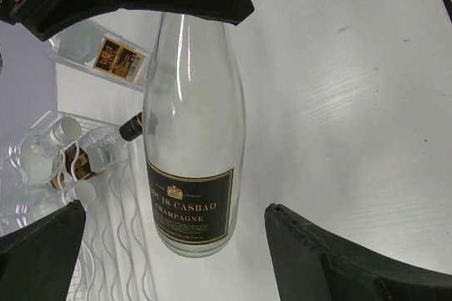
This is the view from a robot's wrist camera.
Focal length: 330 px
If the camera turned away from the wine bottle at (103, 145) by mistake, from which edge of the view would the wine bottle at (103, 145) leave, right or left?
Left

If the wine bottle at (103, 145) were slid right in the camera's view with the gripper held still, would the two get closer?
Yes

